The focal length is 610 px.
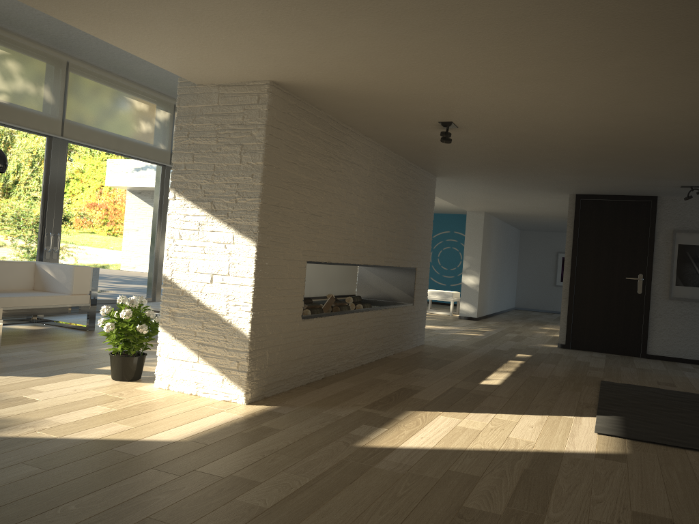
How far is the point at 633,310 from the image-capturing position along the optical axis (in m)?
7.35

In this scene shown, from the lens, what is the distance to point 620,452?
126 inches

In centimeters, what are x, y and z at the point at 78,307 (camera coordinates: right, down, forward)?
(-267, 53, 597)

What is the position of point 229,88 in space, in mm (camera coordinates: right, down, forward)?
(-746, -1027, 3748)

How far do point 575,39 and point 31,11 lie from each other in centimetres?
529

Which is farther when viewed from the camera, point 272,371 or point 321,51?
point 272,371

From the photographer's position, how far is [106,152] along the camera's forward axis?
777 cm

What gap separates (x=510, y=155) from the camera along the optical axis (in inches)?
213

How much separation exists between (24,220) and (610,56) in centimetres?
627

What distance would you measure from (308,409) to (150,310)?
4.32 feet

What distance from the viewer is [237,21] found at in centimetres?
274

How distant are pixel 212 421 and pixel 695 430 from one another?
294 centimetres

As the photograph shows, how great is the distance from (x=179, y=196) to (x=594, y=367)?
456 cm

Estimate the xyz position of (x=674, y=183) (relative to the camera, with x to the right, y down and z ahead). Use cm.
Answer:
(335, -73, 624)

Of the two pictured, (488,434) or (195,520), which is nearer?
(195,520)

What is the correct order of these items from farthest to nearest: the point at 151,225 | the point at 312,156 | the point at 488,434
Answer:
1. the point at 151,225
2. the point at 312,156
3. the point at 488,434

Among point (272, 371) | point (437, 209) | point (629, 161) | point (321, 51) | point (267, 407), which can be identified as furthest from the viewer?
point (437, 209)

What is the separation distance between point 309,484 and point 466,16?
6.61 feet

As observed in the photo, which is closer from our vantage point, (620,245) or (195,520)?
(195,520)

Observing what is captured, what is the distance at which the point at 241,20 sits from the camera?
8.96 ft

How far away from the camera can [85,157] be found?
7469 millimetres

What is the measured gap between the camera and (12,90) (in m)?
6.45

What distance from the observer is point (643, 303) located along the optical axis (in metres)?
7.30
